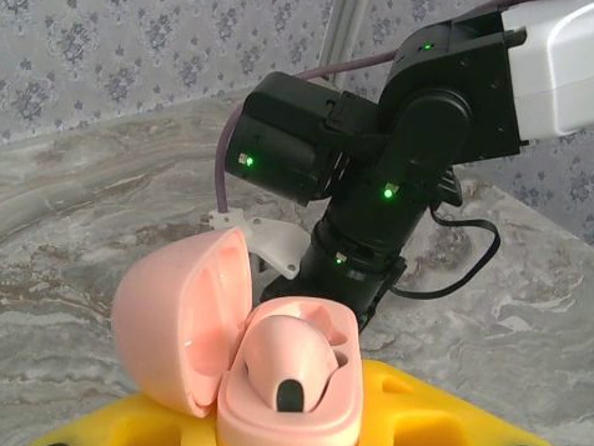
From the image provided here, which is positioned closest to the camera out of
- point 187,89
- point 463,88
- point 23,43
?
point 463,88

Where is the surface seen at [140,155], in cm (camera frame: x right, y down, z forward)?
(-19.1, -8.2, 58.9)

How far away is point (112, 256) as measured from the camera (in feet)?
1.51

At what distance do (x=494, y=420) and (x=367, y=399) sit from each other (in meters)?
0.02

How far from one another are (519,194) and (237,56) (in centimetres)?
49.4

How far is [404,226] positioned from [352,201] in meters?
0.04

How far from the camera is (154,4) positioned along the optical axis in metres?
0.61

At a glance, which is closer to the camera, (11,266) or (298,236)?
(298,236)

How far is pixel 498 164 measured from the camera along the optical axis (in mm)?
787

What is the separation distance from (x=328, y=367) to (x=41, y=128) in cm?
62.9

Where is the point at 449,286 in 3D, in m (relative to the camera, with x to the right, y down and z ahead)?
(0.157, 0.065, 0.510)

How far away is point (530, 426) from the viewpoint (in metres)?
0.42

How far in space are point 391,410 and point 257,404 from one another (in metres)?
0.02

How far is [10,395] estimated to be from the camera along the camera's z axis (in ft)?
1.13

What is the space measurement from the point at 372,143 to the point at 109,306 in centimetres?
27.8

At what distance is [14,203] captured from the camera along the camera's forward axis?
484 mm

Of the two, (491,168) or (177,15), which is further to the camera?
(491,168)

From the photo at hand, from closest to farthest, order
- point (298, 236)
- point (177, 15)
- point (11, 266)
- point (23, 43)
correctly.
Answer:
point (298, 236)
point (11, 266)
point (23, 43)
point (177, 15)

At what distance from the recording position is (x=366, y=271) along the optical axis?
31.7cm

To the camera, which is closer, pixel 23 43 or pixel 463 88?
pixel 463 88

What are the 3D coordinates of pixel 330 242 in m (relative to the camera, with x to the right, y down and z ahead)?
(0.021, 0.013, 0.318)

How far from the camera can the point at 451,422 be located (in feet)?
0.23

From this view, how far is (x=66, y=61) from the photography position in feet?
1.86
